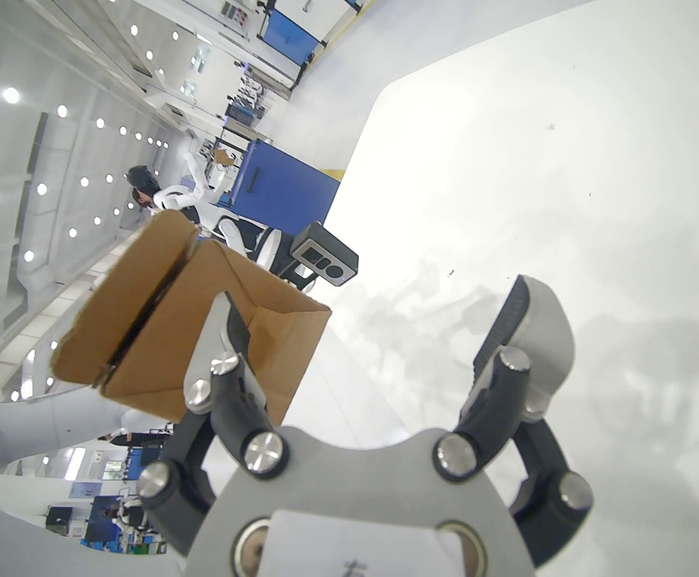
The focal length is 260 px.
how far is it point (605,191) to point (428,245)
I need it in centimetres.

roughly 20.4 cm

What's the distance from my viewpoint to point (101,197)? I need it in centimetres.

roughly 486.5 cm

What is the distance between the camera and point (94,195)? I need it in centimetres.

roughly 476.3 cm

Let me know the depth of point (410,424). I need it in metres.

roughly 0.332 m

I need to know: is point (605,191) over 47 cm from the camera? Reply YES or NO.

NO

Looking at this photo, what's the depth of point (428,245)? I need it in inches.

roughly 15.7 in

